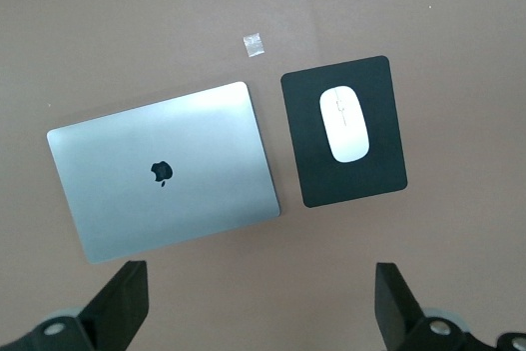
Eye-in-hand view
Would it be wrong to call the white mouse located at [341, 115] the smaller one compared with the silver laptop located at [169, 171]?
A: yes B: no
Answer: B: no
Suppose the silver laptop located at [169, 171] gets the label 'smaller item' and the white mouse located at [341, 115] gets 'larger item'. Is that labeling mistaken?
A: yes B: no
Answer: A: yes
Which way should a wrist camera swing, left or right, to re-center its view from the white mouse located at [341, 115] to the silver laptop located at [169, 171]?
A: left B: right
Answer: A: left
